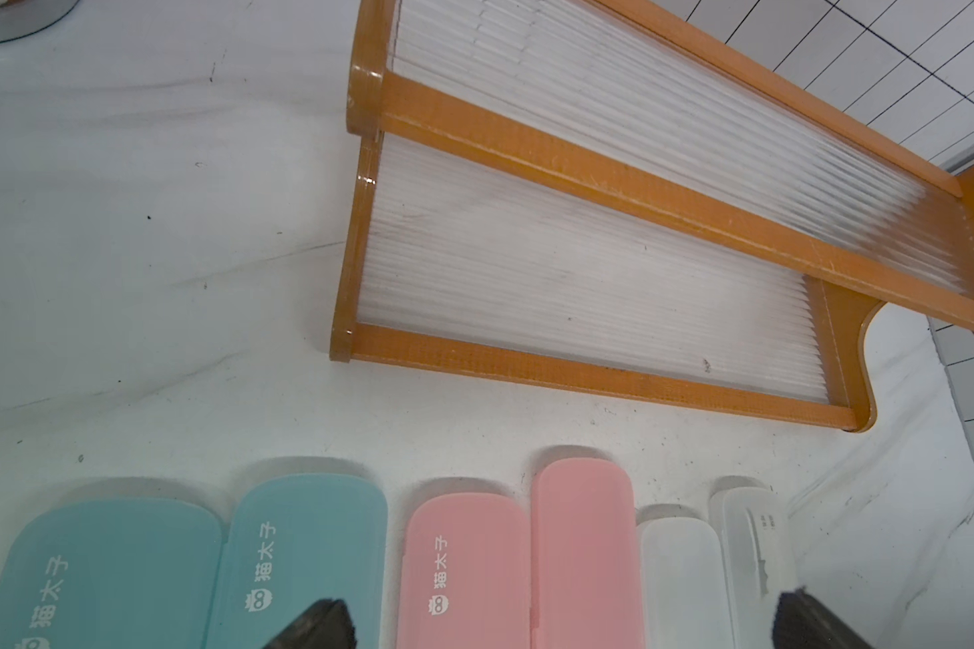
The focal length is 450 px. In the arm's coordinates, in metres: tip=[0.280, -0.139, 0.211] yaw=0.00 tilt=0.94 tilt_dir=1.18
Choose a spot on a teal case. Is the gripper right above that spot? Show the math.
Teal case: at (307, 531)
Going straight down, the gripper lands at: (390, 573)
Gap right in the image: about -0.046 m
Gap up in the image: about 0.020 m
Image right, in the arm's axes = (cos(yaw), sin(yaw)) = (cos(0.00), sin(0.00)) = (1.000, 0.000)
Image up, in the arm's axes = (-sin(yaw), cos(yaw)) = (0.000, 1.000)
Move = gap right * image right + gap up * image up = -0.046 * (1.000, 0.000) + 0.020 * (0.000, 1.000) = (-0.046, 0.020) m
Target = tip + move = (0.280, -0.139) + (-0.046, 0.020) = (0.234, -0.119) m
Distance to move = sqrt((-0.046)^2 + 0.020^2) = 0.050 m
Lined up (within 0.02 m)? 0.050 >= 0.02, so no
